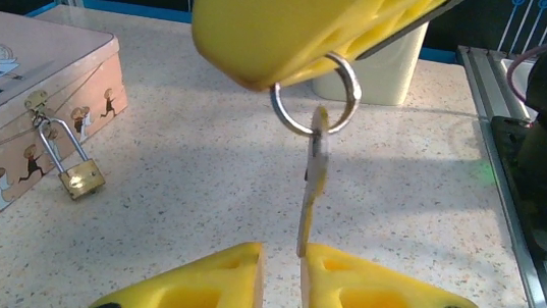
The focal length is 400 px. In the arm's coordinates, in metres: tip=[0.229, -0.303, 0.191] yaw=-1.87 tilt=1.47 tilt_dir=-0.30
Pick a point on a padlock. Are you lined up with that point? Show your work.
Padlock: pixel (80, 174)
Where the gripper would land if lowered vertically: (281, 265)
Error right in the image ≈ -0.166 m
Error up in the image ≈ 0.196 m
Image right, in the arm's axes = (cos(yaw), sin(yaw)) = (cos(-1.87), sin(-1.87)) = (-0.295, -0.956)
Image up, in the arm's axes = (-sin(yaw), cos(yaw)) = (0.956, -0.295)
Move = error right · image right + error up · image up = -0.166 · (-0.295, -0.956) + 0.196 · (0.956, -0.295) = (0.236, 0.101) m
New position = tip + move = (0.229, -0.303) + (0.236, 0.101) = (0.465, -0.202) m
Distance to move = √(0.236² + 0.101²) = 0.257 m
Lined up (within 0.02 m)? 0.257 ≥ 0.02, so no
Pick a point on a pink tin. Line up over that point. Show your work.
Pink tin: pixel (10, 79)
Where the gripper would land if lowered vertically: (281, 265)
Error right in the image ≈ -0.229 m
Error up in the image ≈ 0.237 m
Image right, in the arm's axes = (cos(yaw), sin(yaw)) = (cos(-1.87), sin(-1.87)) = (-0.295, -0.956)
Image up, in the arm's axes = (-sin(yaw), cos(yaw)) = (0.956, -0.295)
Move = error right · image right + error up · image up = -0.229 · (-0.295, -0.956) + 0.237 · (0.956, -0.295) = (0.294, 0.149) m
New position = tip + move = (0.229, -0.303) + (0.294, 0.149) = (0.523, -0.154) m
Distance to move = √(0.294² + 0.149²) = 0.330 m
Lined up already (within 0.02 m)? 0.330 ≥ 0.02, so no
